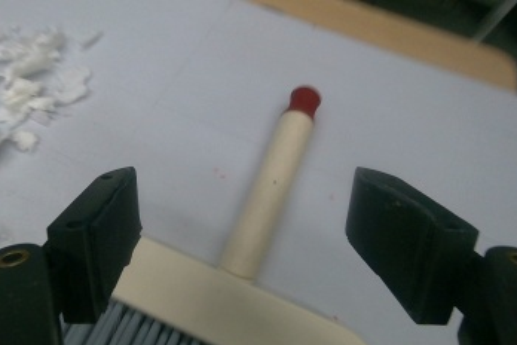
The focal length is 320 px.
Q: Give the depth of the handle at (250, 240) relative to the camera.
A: It's 18.5 cm away.
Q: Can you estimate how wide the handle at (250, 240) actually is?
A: I'd put it at 2.1 cm.
